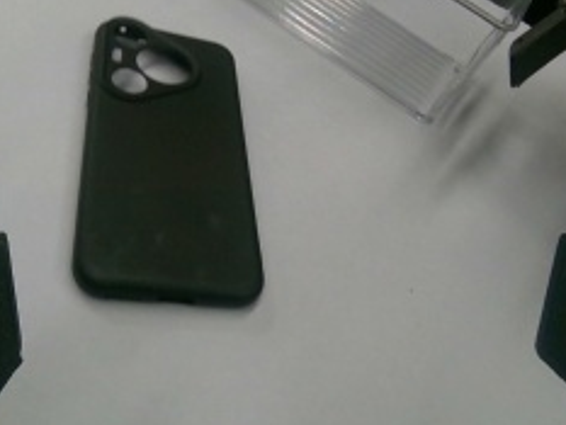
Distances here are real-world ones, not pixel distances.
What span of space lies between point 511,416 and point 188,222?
0.167 meters

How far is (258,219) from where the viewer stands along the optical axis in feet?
0.821

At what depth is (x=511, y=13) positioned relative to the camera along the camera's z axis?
348 millimetres

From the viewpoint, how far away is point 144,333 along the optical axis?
194 millimetres

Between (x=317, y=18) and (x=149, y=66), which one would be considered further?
(x=317, y=18)

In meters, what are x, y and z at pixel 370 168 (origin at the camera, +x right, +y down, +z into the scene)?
(0.048, -0.024, 0.305)

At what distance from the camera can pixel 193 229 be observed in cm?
22.1

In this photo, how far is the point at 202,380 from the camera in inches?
7.59

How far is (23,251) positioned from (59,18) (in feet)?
0.495

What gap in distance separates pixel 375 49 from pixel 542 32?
0.108 metres

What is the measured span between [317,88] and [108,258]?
0.185m

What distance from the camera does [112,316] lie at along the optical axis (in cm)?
19.3

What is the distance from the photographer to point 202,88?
275mm

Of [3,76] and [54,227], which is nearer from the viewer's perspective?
[54,227]

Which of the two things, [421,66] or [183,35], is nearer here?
[183,35]

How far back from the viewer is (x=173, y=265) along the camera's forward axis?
8.13 inches

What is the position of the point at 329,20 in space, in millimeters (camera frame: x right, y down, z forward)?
(31, -133, 381)

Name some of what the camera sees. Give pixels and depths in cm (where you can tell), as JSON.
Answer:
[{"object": "phone", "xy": [168, 180], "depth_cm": 23.1}, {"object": "clear tray", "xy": [387, 25]}]
